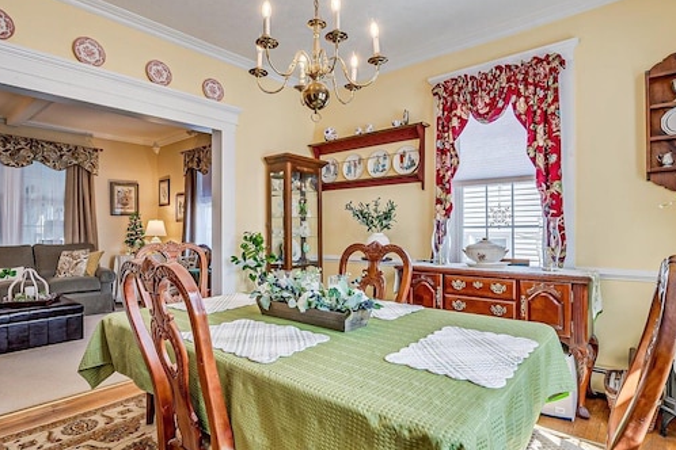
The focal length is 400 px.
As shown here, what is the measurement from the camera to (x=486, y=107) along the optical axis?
3277 millimetres

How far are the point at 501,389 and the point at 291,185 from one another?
333 cm

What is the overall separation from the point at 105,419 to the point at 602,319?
3409 mm

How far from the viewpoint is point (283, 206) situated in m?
4.14

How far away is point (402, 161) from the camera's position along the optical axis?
386 centimetres

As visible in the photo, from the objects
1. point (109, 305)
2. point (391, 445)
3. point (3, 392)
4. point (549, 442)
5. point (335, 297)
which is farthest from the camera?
point (109, 305)

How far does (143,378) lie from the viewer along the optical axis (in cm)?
162

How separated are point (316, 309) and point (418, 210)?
232 centimetres

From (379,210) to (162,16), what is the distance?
2.48 m

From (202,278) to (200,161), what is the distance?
3954 millimetres

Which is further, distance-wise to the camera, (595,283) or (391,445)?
(595,283)

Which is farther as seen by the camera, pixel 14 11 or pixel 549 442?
pixel 14 11

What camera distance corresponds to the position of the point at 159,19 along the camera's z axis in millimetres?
3154

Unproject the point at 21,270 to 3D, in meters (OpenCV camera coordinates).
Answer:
(-3.63, 0.52, 4.51)

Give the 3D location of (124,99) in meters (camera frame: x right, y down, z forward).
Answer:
(-1.66, -0.97, 3.07)

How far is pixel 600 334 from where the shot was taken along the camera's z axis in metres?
2.83

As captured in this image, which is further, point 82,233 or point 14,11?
point 82,233

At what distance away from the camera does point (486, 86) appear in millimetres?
3289

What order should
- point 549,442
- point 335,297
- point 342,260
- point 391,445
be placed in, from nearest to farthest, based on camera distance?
point 391,445 → point 549,442 → point 335,297 → point 342,260

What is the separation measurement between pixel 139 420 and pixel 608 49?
13.2 feet

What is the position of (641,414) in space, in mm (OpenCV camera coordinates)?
(660, 413, 865)

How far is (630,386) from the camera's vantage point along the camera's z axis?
1.25 meters

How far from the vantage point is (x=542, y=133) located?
118 inches
